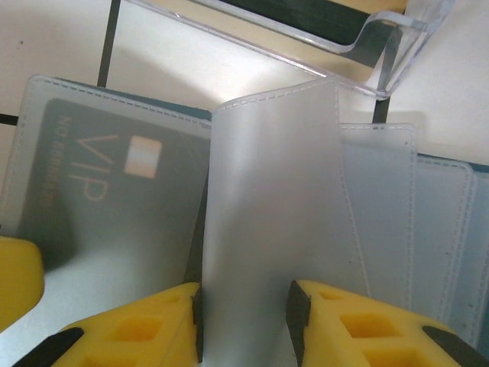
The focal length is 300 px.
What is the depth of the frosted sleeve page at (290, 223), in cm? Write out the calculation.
Actual size ≈ 4.2 cm
Edges: (206, 225), (353, 222)
Size in the image = √((353 − 206)² + (225 − 222)²) = 147 px
Depth = focal length × actual size ÷ size in the image = 300 × 4.2 ÷ 147 = 8.6 cm
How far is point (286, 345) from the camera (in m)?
0.09
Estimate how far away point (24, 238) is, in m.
0.10
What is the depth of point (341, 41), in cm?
8.2
